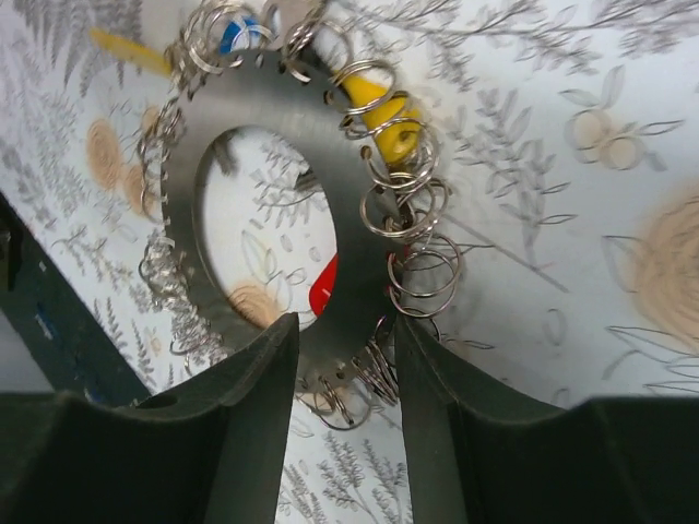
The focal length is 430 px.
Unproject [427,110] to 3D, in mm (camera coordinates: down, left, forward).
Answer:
(-49, -24, 133)

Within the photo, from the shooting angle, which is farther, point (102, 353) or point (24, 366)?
point (24, 366)

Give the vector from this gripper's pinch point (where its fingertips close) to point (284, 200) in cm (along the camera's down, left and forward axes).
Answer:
(-4.6, 2.5, 2.5)

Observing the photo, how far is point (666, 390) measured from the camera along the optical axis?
110 millimetres

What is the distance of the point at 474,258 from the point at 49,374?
15.66 inches

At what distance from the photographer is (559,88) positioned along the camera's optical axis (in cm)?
11.2

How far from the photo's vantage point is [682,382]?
0.353 ft

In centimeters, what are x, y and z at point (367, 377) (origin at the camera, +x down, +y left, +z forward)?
(4.2, -0.7, 16.3)

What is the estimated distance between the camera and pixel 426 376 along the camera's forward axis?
9.0 centimetres

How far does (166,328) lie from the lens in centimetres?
24.5

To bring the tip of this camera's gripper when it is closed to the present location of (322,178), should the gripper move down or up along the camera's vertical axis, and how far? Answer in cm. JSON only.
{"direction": "up", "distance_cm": 5.0}

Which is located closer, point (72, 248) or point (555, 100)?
point (555, 100)

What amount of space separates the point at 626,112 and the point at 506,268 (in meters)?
0.050

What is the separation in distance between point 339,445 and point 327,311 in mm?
63

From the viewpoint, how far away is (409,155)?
0.449 feet

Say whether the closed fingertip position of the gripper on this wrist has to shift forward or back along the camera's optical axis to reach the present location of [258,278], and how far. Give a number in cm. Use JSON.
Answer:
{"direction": "forward", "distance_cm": 4.3}

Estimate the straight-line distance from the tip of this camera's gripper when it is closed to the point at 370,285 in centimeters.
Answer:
1.5

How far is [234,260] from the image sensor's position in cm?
19.9

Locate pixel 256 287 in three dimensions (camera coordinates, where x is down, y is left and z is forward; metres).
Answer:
(0.009, 0.042, 0.194)

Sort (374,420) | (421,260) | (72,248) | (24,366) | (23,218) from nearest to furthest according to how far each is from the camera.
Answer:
(421,260) < (374,420) < (72,248) < (23,218) < (24,366)

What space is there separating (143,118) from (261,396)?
0.191m

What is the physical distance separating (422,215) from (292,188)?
57mm

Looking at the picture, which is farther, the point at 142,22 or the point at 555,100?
the point at 142,22

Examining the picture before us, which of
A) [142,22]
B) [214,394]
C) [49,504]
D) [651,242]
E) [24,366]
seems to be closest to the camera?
[49,504]

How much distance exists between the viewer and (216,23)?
6.96 inches

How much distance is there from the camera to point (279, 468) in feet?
0.360
